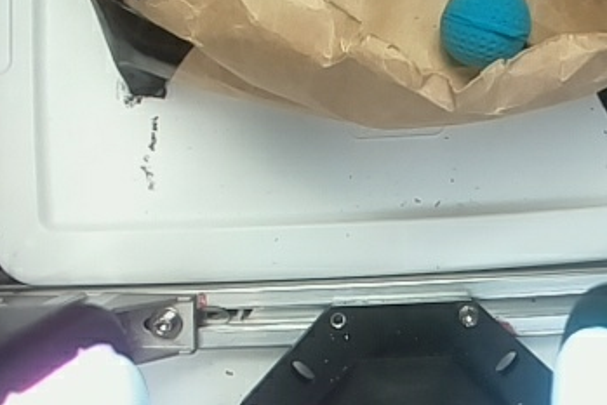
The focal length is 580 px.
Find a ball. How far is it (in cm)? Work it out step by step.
Location: (486, 19)
Opposite edges: (440, 24), (529, 24)
Size in pixels = 529 - 440 = 89 px
Actual size: about 3.9 cm
Distance = focal length * actual size / size in pixels = 580 * 3.9 / 89 = 25.4 cm
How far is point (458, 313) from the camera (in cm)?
26.4
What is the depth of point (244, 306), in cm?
27.8
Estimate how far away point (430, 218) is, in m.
0.281
